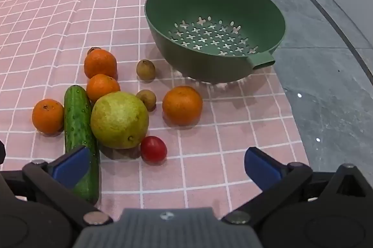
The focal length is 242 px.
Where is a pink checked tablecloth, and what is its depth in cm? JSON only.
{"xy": [42, 10], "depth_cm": 46.1}
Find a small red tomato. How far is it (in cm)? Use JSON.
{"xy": [153, 148], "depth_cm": 25.1}
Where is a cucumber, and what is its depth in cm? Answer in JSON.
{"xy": [79, 128], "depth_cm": 25.0}
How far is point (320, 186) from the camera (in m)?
0.07
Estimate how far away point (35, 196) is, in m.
0.07
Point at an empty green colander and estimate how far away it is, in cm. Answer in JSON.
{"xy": [271, 16], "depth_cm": 33.3}
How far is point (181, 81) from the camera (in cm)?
33.8
